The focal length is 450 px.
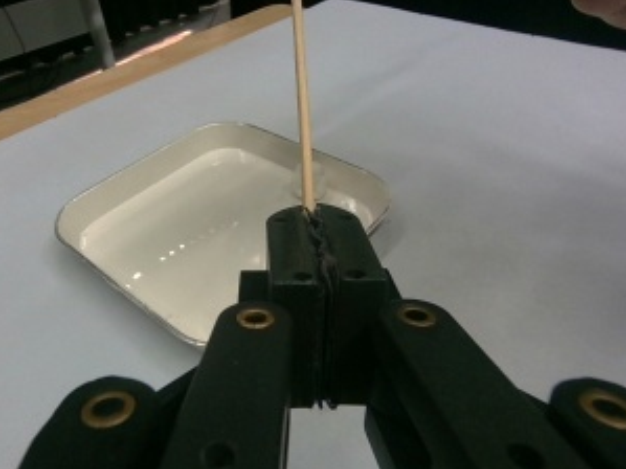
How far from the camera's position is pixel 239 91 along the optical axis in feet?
1.292

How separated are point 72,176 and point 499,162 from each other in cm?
29.3

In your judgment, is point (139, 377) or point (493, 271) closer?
point (139, 377)

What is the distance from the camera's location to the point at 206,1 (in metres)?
2.382

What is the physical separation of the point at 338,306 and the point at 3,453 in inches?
6.60

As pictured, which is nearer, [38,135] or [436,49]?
[38,135]

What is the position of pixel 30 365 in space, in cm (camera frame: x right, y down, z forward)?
(-12.8, 5.9, 19.2)

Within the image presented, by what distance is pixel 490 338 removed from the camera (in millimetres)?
216

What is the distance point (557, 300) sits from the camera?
0.234m

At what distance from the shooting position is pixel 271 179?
0.297 meters

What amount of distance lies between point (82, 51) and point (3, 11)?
0.579m

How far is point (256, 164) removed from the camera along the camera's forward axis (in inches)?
12.15

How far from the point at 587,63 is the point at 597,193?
21.3cm

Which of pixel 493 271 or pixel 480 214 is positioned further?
pixel 480 214

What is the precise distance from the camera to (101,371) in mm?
193

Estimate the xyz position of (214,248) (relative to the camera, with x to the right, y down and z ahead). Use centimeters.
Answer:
(-5.5, 0.8, 24.9)

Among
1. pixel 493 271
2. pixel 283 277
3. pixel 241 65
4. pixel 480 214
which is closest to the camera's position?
pixel 283 277

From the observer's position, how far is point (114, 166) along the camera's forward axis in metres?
0.307

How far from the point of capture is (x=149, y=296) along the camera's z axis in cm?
22.2

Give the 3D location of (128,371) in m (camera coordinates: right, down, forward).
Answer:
(-0.082, 0.061, 0.193)

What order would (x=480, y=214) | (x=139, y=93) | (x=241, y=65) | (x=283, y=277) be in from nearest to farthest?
(x=283, y=277) → (x=480, y=214) → (x=139, y=93) → (x=241, y=65)

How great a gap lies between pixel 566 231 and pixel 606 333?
7.0cm

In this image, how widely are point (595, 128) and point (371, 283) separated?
0.353 meters
